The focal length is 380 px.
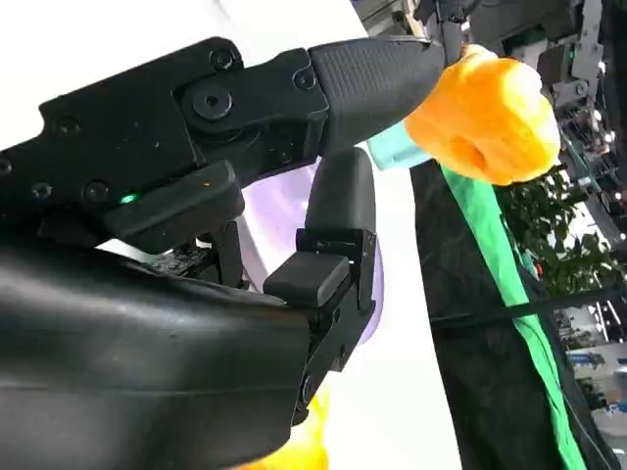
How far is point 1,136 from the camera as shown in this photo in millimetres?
163

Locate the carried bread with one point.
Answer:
[485,112]
